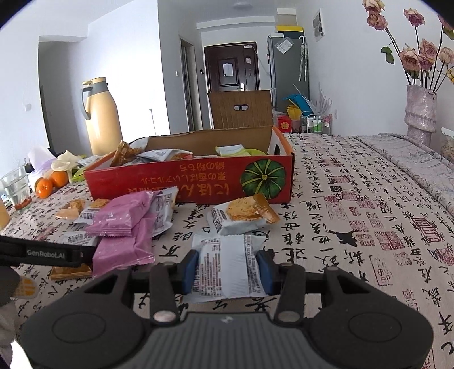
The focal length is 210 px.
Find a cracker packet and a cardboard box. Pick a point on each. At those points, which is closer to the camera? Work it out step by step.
Cracker packet: pixel (241, 215), depth ≈ 23.7 cm
Cardboard box: pixel (212, 181), depth ≈ 27.5 cm
Comparison: 23.7 < 27.5
Answer: cracker packet
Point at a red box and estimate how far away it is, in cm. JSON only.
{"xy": [284, 122], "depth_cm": 187.7}
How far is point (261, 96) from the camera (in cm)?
118.9
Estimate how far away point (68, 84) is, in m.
2.460
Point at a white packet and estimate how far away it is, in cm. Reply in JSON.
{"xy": [227, 272], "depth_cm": 12.2}
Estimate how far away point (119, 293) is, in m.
0.065
